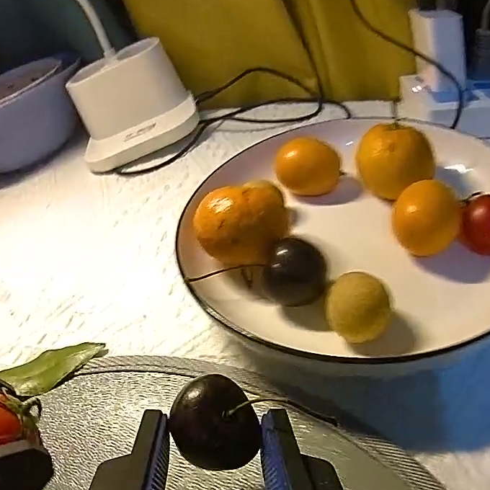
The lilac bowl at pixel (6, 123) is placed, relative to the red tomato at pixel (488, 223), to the left in this shot.
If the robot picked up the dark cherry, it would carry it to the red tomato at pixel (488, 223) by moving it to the right in the frame.
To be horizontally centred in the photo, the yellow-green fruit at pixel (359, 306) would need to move left.
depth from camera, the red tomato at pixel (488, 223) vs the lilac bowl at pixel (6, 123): closer
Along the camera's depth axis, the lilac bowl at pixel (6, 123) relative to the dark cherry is farther.
